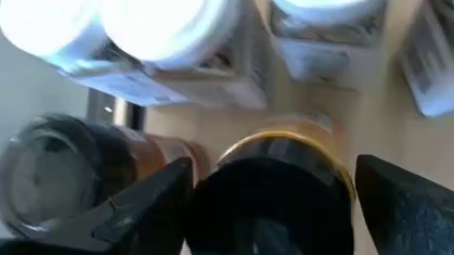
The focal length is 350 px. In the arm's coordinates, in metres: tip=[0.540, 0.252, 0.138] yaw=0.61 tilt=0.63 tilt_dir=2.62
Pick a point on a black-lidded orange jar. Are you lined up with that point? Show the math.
Black-lidded orange jar: at (270, 220)
Where the gripper would land if lowered vertically: (277, 170)
Offset right in the picture ≈ 0.005 m
Offset up in the picture ≈ -0.012 m
Picture right, in the arm's axes = (cos(yaw), sin(yaw)) = (cos(0.61), sin(0.61)) = (0.820, 0.573)
Picture up, in the arm's axes = (-sin(yaw), cos(yaw)) = (-0.573, 0.820)
Move = offset right × picture right + offset up × picture up = 0.005 × (0.820, 0.573) + (-0.012) × (-0.573, 0.820) = (0.011, -0.007) m
Target = tip + move = (0.540, 0.252) + (0.011, -0.007) = (0.551, 0.245) m
Length of the move = √(0.011² + (-0.007)²) = 0.013 m
Lined up (within 0.02 m)? 0.013 < 0.02, so yes
